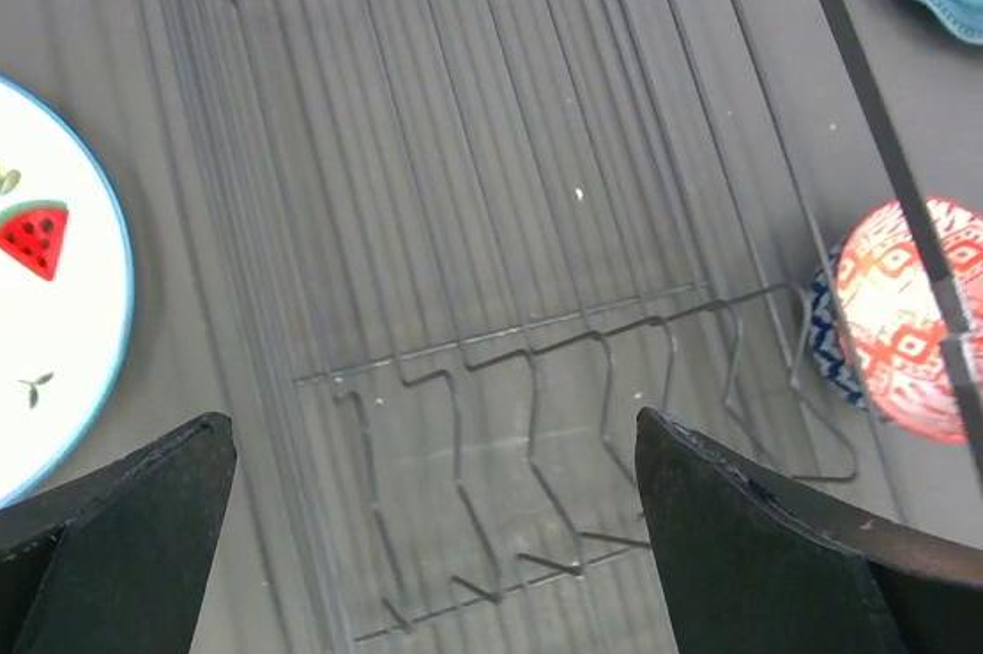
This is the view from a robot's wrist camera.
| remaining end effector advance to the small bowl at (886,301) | 5.7 in |
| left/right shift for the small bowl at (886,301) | Right by 8.6 in |
